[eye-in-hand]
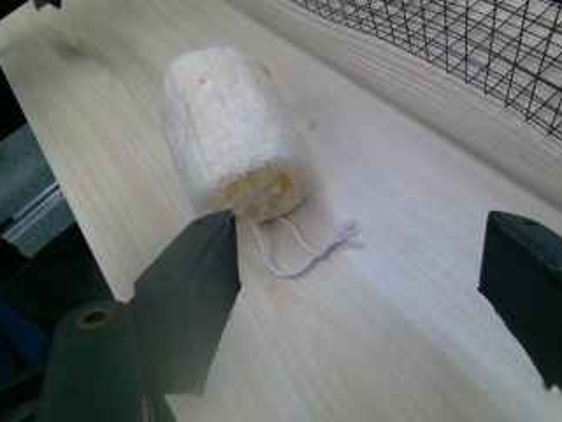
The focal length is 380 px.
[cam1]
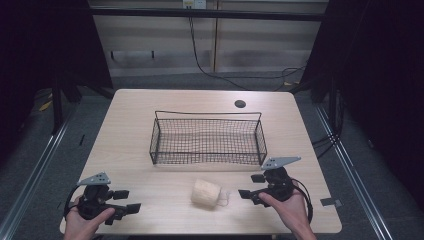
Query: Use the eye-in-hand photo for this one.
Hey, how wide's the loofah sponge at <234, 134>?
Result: 5.6 centimetres.
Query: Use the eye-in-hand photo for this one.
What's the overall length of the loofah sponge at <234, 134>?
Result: 9.1 centimetres.
